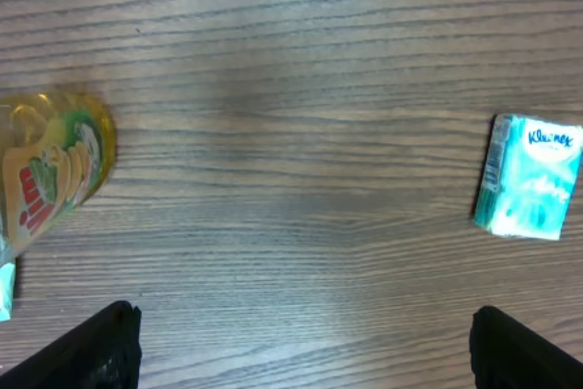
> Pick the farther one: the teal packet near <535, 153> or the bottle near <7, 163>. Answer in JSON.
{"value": "teal packet"}
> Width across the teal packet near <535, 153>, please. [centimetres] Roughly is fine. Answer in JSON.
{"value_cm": 5}
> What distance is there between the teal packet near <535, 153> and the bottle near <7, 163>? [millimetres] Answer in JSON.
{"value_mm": 265}
